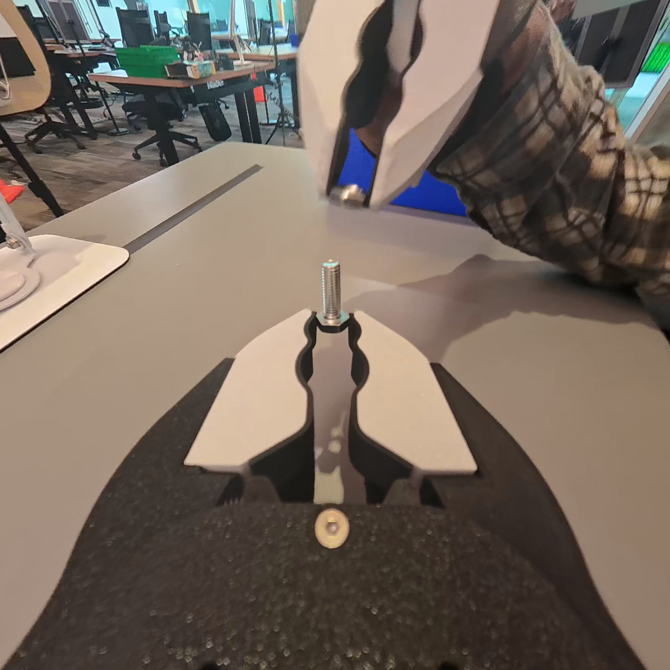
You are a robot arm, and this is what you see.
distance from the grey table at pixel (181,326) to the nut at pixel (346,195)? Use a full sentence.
The estimated distance from the nut at pixel (346,195) to the grey table at pixel (181,326) is 22.7 cm.
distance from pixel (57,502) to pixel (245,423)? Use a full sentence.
The estimated distance from pixel (245,423) to pixel (57,502) is 18.9 cm.
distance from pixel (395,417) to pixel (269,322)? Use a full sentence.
The estimated distance from pixel (269,322) to pixel (395,417) is 21.6 cm.
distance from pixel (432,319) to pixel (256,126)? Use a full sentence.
The estimated distance from pixel (256,126) to pixel (432,319) is 357.8 cm.
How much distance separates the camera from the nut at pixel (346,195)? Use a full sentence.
The range from the camera to the nut at pixel (346,195) is 10.5 cm.
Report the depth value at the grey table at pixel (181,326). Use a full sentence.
From where the picture was taken, the grey table at pixel (181,326) is about 26.9 cm away.
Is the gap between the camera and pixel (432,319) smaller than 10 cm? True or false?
False
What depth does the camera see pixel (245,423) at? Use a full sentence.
In this image, the depth of pixel (245,423) is roughly 7.3 cm.
